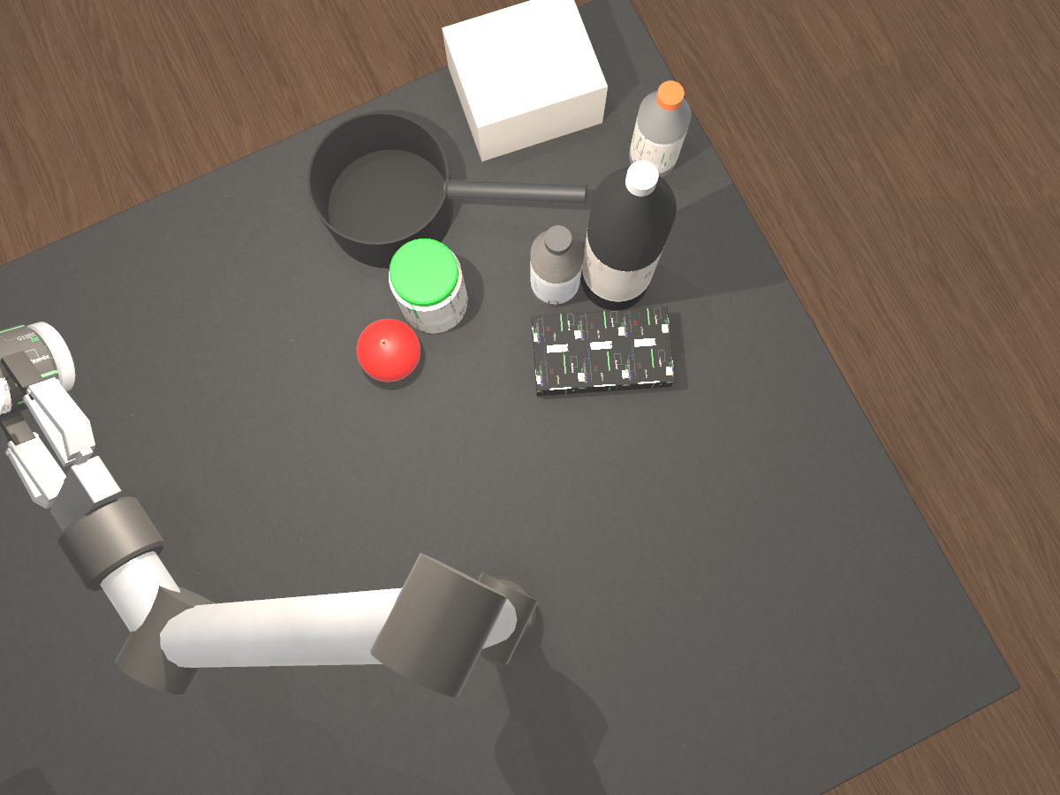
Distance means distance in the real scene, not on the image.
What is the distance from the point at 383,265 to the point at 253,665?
1.997 ft

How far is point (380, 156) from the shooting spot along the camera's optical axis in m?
1.227

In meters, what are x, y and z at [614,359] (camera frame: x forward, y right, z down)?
(1.143, 0.103, -0.047)

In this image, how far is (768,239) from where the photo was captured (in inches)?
75.60

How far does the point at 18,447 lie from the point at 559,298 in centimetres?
60.9

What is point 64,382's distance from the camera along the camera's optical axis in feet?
2.723

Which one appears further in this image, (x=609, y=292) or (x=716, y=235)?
(x=716, y=235)

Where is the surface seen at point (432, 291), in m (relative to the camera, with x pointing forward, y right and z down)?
(1.065, -0.111, -0.121)

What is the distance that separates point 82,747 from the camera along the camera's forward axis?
109.4 centimetres

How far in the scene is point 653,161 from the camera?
3.854 ft

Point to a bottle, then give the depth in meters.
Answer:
[626, 235], 0.951 meters

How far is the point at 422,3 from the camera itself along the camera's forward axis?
202.4 centimetres

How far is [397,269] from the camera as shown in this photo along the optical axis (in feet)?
3.511

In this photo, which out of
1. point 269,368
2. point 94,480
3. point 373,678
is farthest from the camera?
point 269,368

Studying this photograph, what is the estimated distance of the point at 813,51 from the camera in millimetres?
1999

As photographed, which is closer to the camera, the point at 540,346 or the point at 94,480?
the point at 94,480

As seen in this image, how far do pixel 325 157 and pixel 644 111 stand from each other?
39.4 centimetres

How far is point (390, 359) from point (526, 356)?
174mm
